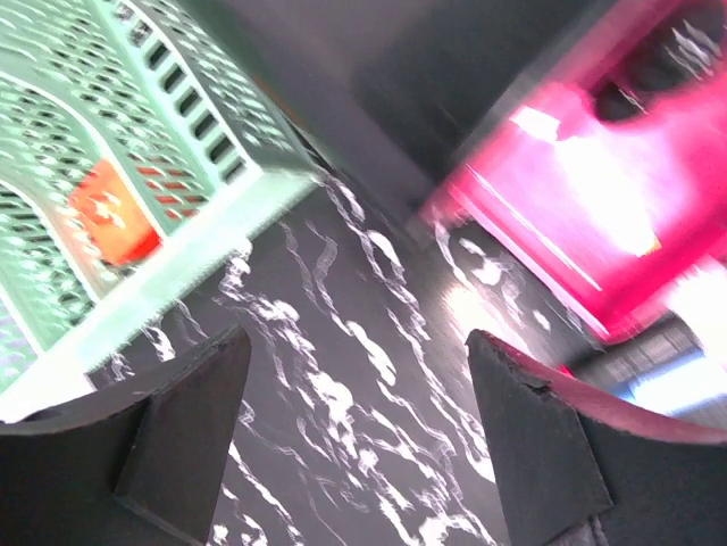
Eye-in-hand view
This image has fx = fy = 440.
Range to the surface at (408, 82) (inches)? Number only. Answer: 5.0
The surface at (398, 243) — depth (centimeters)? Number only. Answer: 32.5
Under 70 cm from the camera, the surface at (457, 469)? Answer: Yes
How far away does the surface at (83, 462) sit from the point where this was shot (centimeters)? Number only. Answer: 6.1
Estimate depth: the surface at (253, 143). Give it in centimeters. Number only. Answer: 26.9
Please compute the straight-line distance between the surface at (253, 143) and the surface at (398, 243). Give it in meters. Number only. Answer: 0.122
